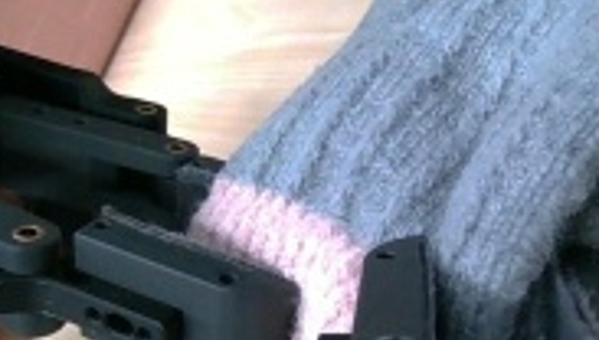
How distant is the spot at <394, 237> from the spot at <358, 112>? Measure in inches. Best guess: 1.1 inches.
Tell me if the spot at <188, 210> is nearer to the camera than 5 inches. No
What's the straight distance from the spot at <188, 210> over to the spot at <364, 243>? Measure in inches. Around 2.4 inches, point to point.
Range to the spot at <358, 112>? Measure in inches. I'd say 4.9 inches.
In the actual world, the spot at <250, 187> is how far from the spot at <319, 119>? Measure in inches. About 0.7 inches, straight-line.
